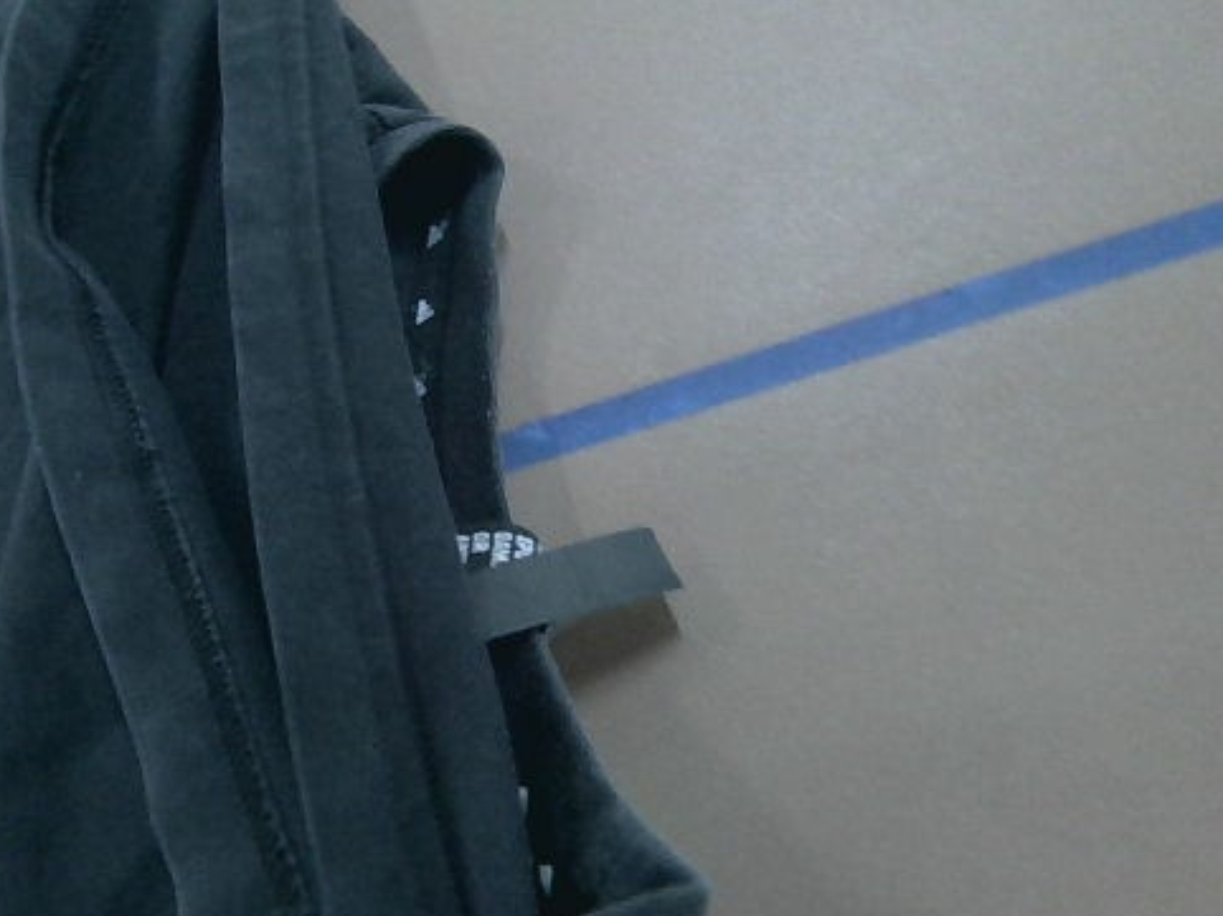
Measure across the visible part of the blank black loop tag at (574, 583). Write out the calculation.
Real size ~ 1.2 cm
Edges: (566, 550), (582, 614)
Size in the image = sqrt((582 - 566)**2 + (614 - 550)**2) = 66 px
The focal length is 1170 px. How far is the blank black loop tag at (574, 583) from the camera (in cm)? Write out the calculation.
Depth = focal length * real size / size in the image = 1170 * 1.2 / 66 = 21.3 cm
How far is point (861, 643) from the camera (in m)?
0.21
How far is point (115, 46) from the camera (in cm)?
28.0
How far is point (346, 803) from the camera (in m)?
0.18
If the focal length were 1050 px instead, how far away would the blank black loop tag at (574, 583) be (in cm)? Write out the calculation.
Depth = focal length * real size / size in the image = 1050 * 1.2 / 66 = 19.1 cm
